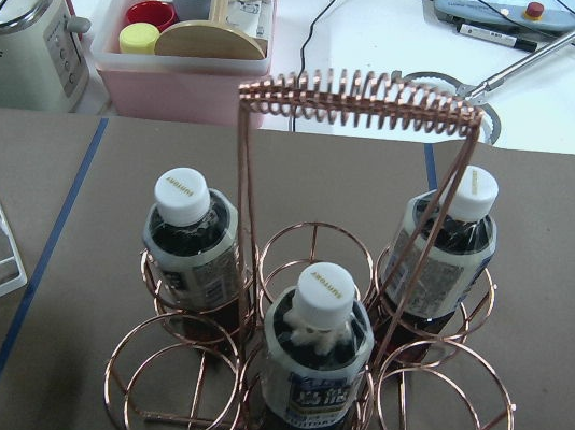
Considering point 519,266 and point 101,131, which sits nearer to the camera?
point 519,266

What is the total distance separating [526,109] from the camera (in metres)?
0.815

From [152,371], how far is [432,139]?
0.528 meters

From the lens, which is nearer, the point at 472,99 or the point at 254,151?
the point at 254,151

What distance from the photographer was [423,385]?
442 millimetres

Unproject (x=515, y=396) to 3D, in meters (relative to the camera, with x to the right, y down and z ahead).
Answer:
(0.198, 0.158, 0.440)

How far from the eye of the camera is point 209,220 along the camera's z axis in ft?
1.009

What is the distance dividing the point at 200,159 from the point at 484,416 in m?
0.391

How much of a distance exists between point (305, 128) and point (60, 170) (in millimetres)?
358

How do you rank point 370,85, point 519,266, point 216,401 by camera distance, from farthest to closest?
point 519,266
point 216,401
point 370,85

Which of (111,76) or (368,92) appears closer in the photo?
(368,92)

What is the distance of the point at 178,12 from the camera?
0.761 m

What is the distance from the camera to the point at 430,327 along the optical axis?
37.0cm

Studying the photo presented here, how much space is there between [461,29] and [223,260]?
793mm

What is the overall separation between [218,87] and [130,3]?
23.2 centimetres

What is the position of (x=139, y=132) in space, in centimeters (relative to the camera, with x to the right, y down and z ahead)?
(-18.1, -10.1, 60.8)

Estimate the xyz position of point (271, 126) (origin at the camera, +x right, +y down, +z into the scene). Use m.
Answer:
(-0.024, -0.137, 0.768)

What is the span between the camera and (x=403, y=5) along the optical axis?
97.3 cm

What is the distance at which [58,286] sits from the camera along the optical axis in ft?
1.587

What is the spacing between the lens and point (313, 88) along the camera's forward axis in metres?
0.189

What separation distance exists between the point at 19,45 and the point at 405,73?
587mm

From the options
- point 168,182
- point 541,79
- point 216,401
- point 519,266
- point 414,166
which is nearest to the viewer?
point 168,182

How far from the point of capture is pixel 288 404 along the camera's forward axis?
0.302m
